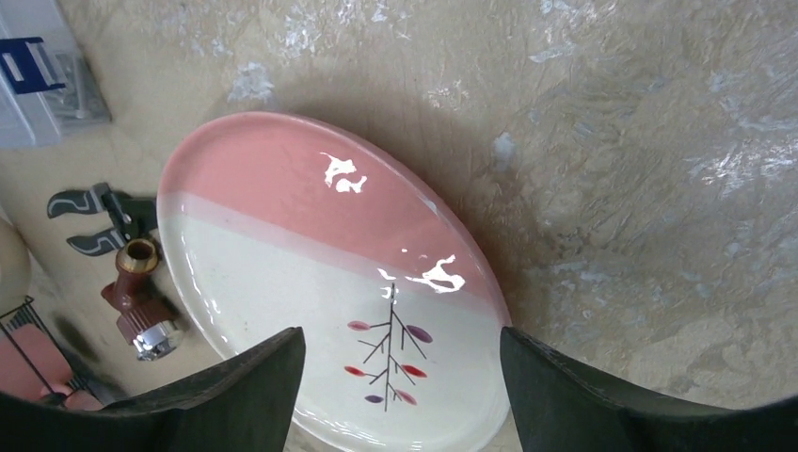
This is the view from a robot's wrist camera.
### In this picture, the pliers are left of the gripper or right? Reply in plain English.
Left!

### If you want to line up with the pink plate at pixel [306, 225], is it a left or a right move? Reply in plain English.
Left, judging by the image.

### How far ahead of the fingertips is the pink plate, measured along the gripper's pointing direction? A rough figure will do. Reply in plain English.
6 cm from the fingertips.

